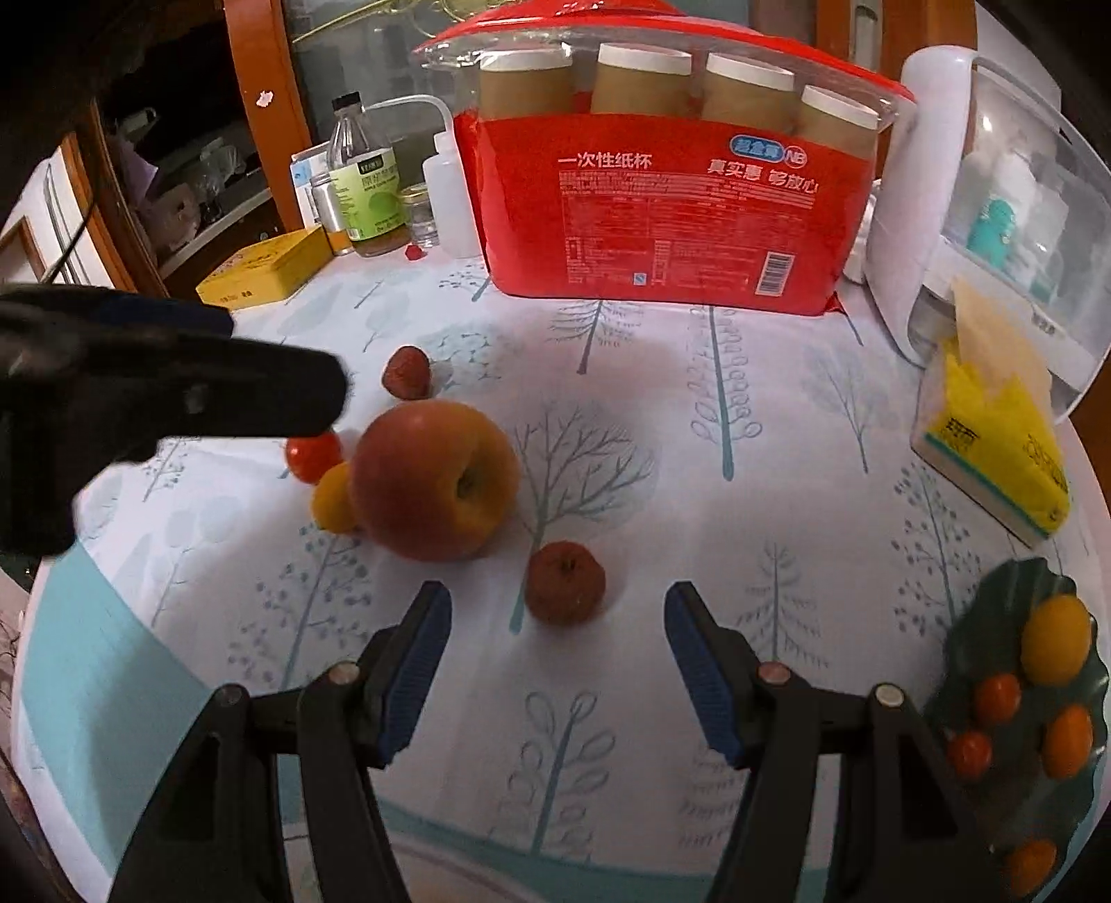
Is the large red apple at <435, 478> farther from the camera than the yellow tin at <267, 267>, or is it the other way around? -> yellow tin
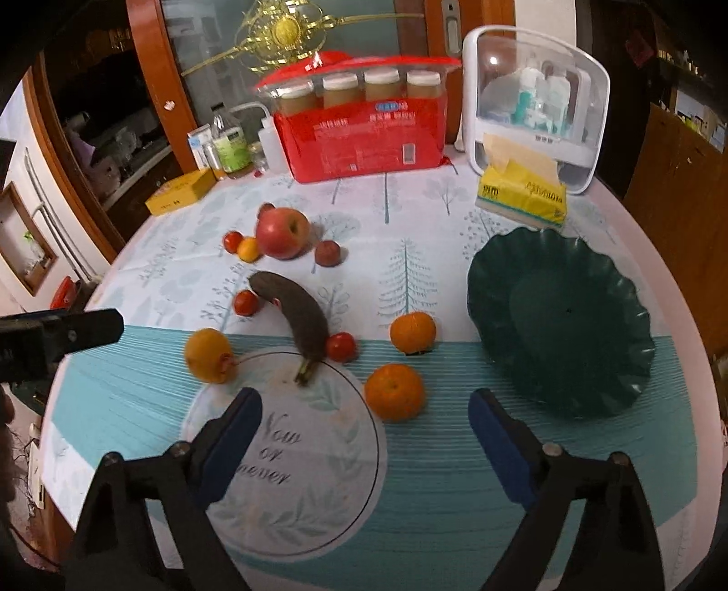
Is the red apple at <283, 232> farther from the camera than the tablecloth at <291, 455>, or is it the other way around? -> red apple
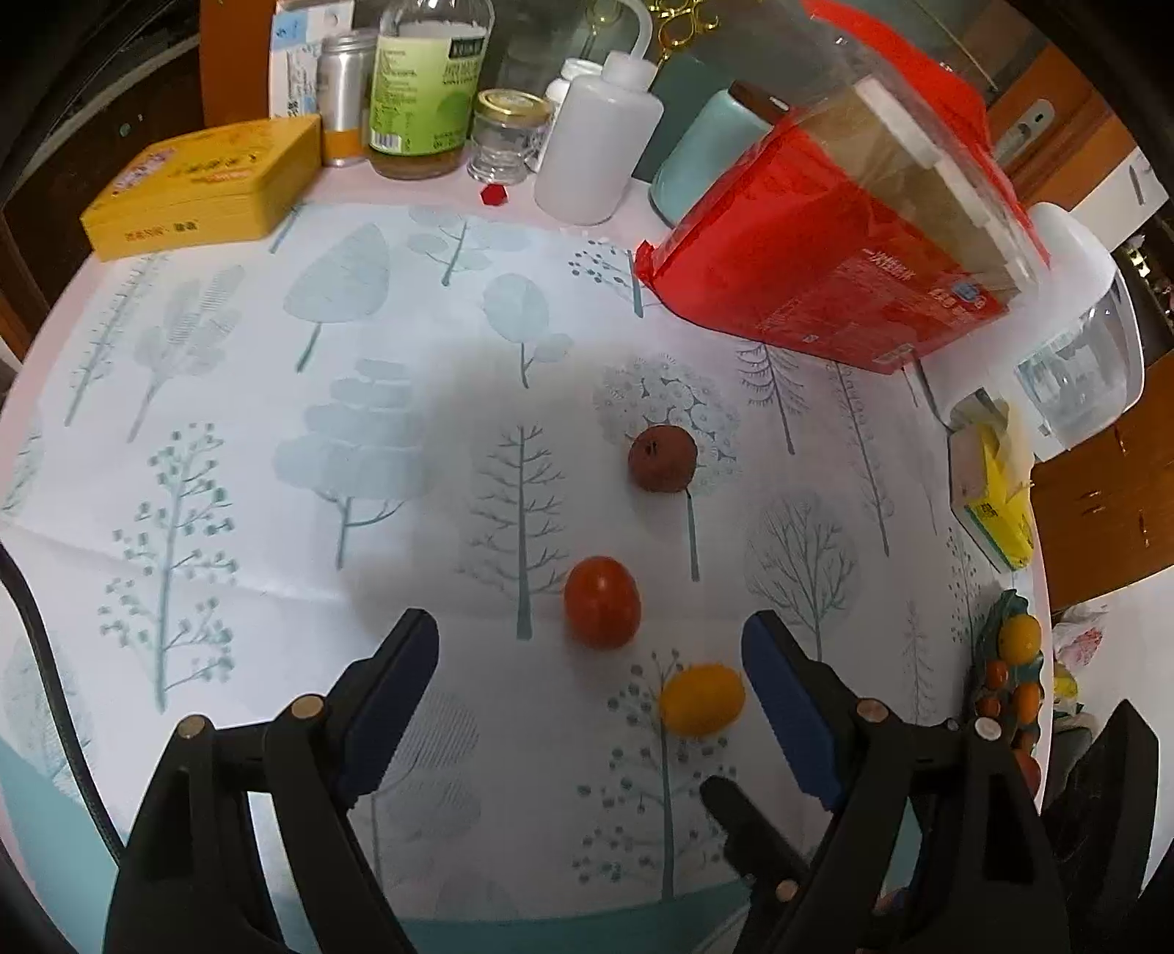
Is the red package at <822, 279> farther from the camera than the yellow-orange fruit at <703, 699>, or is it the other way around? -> red package
